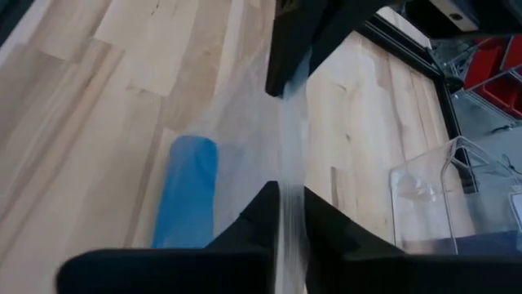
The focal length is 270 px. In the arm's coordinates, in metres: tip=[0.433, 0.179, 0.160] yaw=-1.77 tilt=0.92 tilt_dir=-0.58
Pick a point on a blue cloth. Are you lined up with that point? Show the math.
Blue cloth: at (185, 215)
Spot straight below the gripper: (196, 241)
Offset right in the picture ~ -0.013 m
Offset up in the picture ~ 0.022 m
Picture right, in the arm's axes = (cos(yaw), sin(yaw)) = (cos(-1.77), sin(-1.77)) = (-0.198, -0.980)
Picture up, in the arm's axes = (-sin(yaw), cos(yaw)) = (0.980, -0.198)
Move = offset right * picture right + offset up * picture up = -0.013 * (-0.198, -0.980) + 0.022 * (0.980, -0.198) = (0.024, 0.008) m
New position = tip + move = (0.433, 0.179) + (0.024, 0.008) = (0.457, 0.187) m
Length of the move = sqrt(0.024**2 + 0.008**2) = 0.025 m
Lined up (within 0.02 m)? 0.025 >= 0.02, so no
